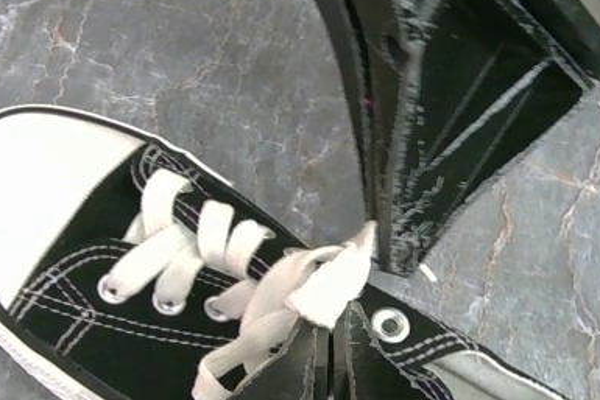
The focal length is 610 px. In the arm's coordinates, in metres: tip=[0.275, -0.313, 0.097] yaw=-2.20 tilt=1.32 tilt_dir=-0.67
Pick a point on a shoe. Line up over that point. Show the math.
Shoe: at (116, 265)
Where the gripper would land: (309, 388)
Offset right in the image ≈ -0.063 m
Offset up in the image ≈ 0.026 m
Image right, in the arm's axes = (cos(yaw), sin(yaw)) = (cos(-2.20), sin(-2.20)) = (-0.589, -0.808)
Image up, in the arm's axes = (-sin(yaw), cos(yaw)) = (0.808, -0.589)
Move = offset right × image right + offset up × image up = -0.063 × (-0.589, -0.808) + 0.026 × (0.808, -0.589) = (0.058, 0.036) m
Target = tip + move = (0.275, -0.313) + (0.058, 0.036) = (0.333, -0.277) m
Distance to move = √(0.058² + 0.036²) = 0.068 m
Lined up to begin with (within 0.02 m)? 0.068 ≥ 0.02, so no
